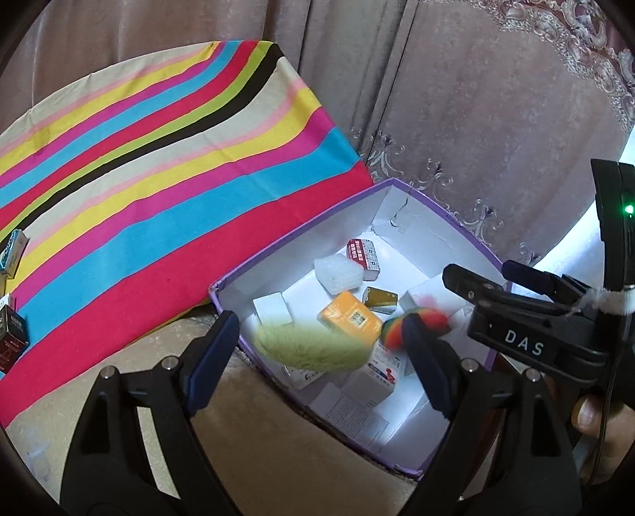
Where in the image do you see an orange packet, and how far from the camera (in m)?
[349, 322], 0.284 m

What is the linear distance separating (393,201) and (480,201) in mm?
634

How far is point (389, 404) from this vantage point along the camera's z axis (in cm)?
24.6

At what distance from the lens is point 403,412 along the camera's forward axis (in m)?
0.239

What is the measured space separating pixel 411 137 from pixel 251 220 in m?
0.845

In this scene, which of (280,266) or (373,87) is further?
(373,87)

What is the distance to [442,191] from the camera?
0.879 metres

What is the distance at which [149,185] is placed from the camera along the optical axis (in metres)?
0.260

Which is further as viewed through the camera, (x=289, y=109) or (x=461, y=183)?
(x=461, y=183)

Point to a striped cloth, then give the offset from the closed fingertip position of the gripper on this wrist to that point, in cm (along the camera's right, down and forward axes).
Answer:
(139, 158), offset (-29.3, -18.0, 16.4)

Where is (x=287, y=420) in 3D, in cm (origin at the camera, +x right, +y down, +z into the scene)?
(-2.1, 10.8, 12.4)

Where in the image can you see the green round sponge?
(313, 347)

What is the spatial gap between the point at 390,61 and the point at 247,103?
0.655 m

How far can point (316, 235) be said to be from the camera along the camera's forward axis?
0.285 m

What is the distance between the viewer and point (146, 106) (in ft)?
1.189

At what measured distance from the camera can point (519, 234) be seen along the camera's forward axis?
0.705m

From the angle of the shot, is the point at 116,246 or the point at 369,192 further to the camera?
the point at 369,192

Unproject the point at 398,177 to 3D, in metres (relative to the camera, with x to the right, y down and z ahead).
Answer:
(0.342, -0.311, 1.000)

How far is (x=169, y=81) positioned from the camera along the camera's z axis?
0.392m

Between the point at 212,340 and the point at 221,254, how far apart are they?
0.147m
